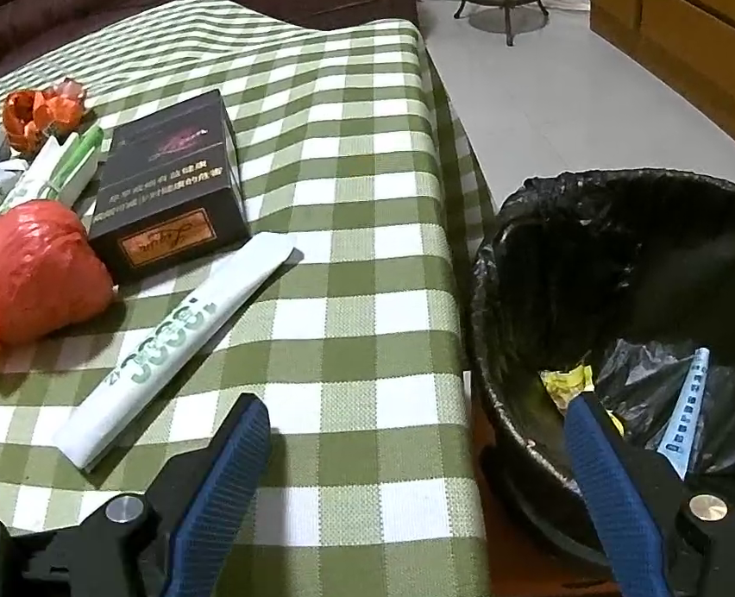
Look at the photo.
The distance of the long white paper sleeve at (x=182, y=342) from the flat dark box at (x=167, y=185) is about 6 cm.
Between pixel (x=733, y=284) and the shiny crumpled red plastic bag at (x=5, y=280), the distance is 37 cm.
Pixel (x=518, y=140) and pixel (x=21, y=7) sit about 201 cm from each other.
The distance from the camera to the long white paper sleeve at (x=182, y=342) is 14 cm.
